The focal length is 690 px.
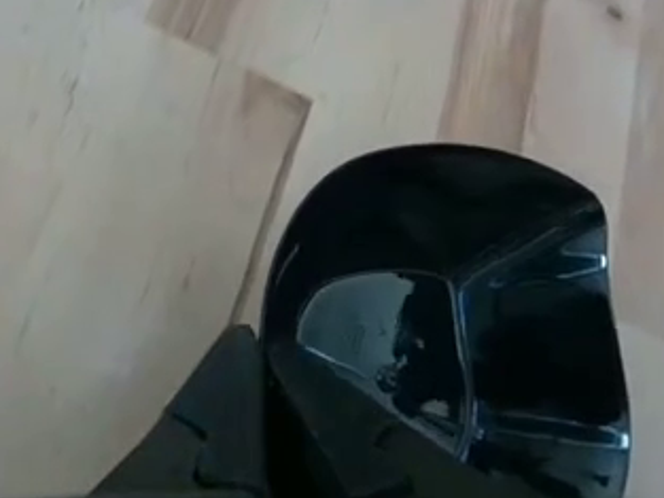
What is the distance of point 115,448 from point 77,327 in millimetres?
24

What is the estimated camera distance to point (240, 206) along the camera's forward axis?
0.148 meters

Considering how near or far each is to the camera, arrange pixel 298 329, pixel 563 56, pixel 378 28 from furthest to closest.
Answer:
pixel 563 56 > pixel 378 28 > pixel 298 329

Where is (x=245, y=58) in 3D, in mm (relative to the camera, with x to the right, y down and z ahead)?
(-21, -45, 160)

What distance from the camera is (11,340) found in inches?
4.73

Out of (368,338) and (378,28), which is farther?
(378,28)

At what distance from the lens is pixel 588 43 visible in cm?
20.9

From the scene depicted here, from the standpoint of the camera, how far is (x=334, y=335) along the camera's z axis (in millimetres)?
129

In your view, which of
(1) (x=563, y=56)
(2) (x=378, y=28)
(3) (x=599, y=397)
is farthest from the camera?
(1) (x=563, y=56)

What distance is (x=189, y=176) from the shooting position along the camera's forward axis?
0.145m

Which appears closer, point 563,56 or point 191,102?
point 191,102

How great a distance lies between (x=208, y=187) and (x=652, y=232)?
12.1 cm

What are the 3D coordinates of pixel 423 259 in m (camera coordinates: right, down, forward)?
(0.017, 0.002, 0.136)

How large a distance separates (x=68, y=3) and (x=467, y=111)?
101mm

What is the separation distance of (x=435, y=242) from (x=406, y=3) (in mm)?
80

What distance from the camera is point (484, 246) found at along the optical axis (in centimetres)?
14.0

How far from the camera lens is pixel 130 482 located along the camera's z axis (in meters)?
0.060

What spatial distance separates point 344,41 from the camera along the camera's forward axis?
173 millimetres

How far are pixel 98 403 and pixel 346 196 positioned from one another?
2.39 inches

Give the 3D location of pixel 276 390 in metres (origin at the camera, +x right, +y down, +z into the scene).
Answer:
(-0.007, 0.018, 0.087)

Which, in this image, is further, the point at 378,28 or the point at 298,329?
the point at 378,28

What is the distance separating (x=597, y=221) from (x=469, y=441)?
50 millimetres

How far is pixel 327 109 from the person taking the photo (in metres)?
0.165
